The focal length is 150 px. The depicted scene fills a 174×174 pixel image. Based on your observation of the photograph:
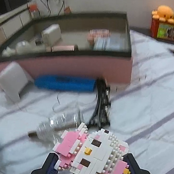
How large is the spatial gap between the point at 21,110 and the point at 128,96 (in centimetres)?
16.3

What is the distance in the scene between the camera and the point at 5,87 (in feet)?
0.718

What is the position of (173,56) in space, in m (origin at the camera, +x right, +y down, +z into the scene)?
(0.190, -0.077, 0.289)

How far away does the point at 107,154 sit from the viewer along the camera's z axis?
0.089 metres

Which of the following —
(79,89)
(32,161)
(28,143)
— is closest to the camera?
(32,161)

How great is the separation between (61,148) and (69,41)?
1.011 ft

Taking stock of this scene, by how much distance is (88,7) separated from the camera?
1244 millimetres

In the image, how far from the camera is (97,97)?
21.5 centimetres

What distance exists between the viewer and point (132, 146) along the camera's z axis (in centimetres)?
15.2

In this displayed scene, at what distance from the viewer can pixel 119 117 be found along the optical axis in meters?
0.184

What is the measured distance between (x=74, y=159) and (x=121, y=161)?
3.3 centimetres

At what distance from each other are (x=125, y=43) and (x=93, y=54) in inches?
3.21

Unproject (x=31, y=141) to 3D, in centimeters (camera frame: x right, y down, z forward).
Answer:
(-7.1, 6.7, 17.1)

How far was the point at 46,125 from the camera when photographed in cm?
17.1

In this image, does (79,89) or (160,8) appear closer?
(79,89)

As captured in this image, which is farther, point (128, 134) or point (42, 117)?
point (42, 117)

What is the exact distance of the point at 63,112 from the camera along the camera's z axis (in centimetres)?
20.1

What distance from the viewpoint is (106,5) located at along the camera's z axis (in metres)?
1.199

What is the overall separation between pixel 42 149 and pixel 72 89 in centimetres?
10.1

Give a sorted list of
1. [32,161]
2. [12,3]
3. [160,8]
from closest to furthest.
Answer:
[32,161] → [160,8] → [12,3]

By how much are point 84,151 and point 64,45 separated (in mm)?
301

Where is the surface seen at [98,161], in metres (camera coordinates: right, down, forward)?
(0.007, 0.047, 0.086)

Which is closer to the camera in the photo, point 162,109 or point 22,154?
point 22,154
